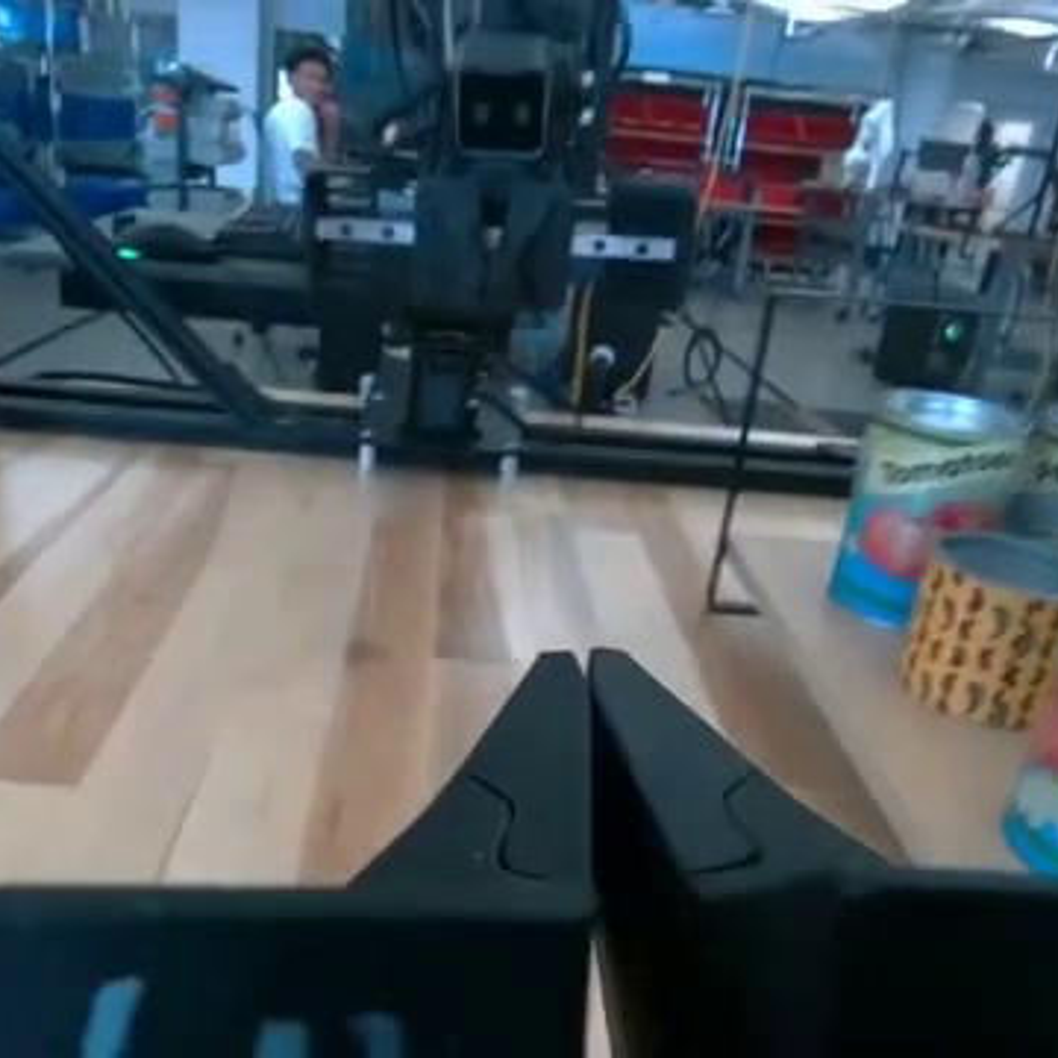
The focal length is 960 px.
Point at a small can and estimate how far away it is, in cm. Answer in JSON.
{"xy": [944, 442], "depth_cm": 41.8}
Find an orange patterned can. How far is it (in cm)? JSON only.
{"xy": [1003, 586], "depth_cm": 36.2}
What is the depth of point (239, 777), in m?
0.375
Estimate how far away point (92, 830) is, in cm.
33.9
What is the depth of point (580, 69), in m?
0.439
